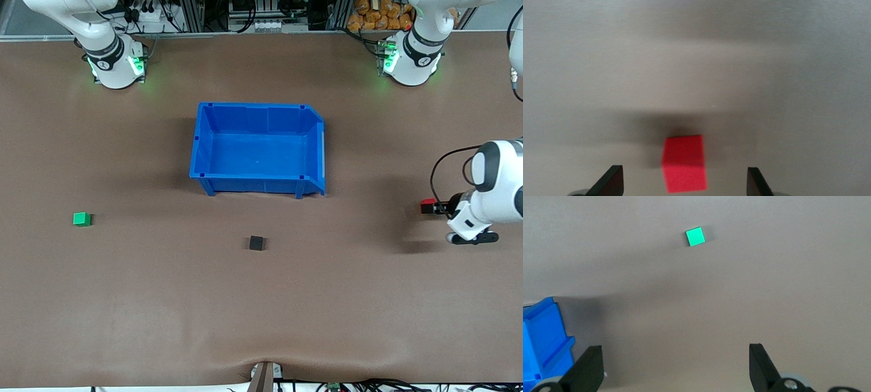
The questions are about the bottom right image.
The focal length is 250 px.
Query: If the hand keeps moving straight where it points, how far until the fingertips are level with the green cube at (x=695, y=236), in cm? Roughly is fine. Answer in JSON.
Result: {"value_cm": 41}
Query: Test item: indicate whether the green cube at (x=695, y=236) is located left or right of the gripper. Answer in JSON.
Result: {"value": "right"}
